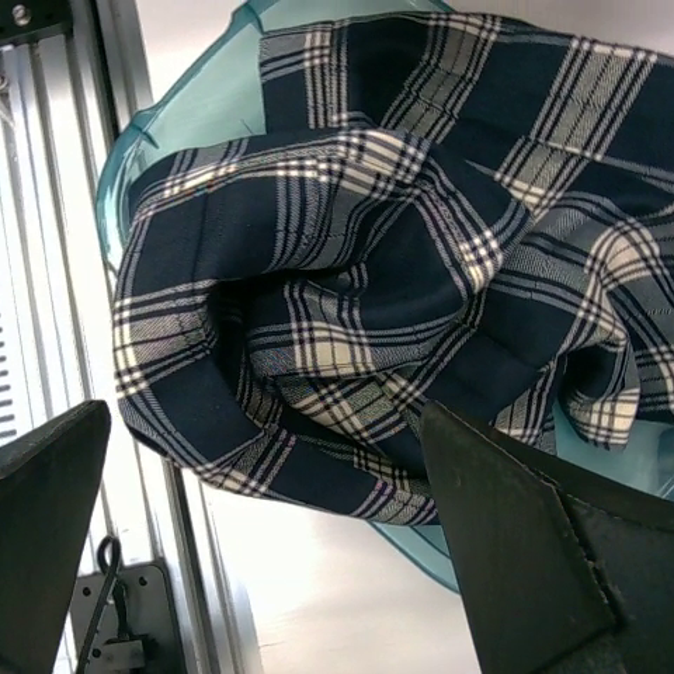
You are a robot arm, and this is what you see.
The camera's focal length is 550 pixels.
> If a marble started at the teal bin at (212, 106) and rolled straight toward the right edge of the photo, would it cross the photo's centre line?
Yes
> If I poke the navy-white plaid garment at (465, 221) on its right side, will it slide toward the centre of the photo?
Yes
